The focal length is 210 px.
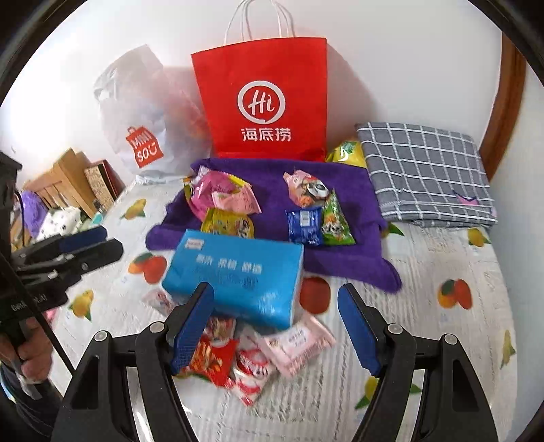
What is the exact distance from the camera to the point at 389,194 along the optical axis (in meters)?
0.30

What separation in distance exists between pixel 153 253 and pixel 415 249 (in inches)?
16.79

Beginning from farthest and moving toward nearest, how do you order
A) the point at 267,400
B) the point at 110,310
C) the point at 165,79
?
the point at 165,79, the point at 110,310, the point at 267,400

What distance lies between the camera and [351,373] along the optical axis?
7.20 inches

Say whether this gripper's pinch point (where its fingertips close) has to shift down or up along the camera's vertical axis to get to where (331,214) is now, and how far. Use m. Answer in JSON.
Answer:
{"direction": "up", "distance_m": 0.059}

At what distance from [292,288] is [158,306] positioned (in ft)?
0.52

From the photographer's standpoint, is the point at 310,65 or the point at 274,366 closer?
the point at 274,366

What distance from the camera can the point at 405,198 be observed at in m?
0.30

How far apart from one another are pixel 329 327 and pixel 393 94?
45.8cm

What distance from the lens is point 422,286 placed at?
237mm

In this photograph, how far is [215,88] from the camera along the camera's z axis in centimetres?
29.4

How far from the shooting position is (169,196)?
1.331 feet

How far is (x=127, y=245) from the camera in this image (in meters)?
0.33

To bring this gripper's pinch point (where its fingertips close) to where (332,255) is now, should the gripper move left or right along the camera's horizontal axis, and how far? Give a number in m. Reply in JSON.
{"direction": "right", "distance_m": 0.066}

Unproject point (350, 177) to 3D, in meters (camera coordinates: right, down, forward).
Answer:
(0.136, -0.098, 0.360)

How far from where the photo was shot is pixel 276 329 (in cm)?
21.7

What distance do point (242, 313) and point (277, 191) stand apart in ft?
0.77

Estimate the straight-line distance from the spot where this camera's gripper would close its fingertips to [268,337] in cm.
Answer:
10.0

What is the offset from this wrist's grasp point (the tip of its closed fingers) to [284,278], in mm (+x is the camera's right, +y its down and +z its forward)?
(7, 10, 76)

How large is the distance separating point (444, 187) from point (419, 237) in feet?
0.47

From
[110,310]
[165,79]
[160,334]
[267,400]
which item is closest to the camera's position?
[160,334]

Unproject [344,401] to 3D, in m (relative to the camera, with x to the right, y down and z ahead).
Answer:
(0.073, 0.182, 0.160)

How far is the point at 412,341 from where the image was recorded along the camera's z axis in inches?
2.38

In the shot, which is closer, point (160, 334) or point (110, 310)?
point (160, 334)

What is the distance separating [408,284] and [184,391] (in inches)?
12.54

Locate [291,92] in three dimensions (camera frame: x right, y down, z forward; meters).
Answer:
(0.025, -0.225, 0.287)

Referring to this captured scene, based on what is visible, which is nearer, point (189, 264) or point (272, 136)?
point (189, 264)
